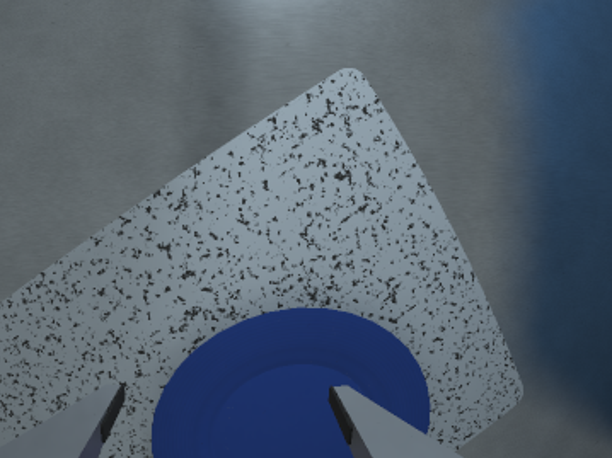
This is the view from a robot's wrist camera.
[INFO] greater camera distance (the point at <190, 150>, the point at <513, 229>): the point at <513, 229>
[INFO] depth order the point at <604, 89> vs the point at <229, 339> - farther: the point at <604, 89>
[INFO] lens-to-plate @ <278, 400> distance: 39.9 cm
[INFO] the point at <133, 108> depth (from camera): 34.9 cm
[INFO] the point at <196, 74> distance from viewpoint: 35.5 cm
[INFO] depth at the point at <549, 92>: 42.0 cm
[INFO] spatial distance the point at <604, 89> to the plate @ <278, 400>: 46.2 cm
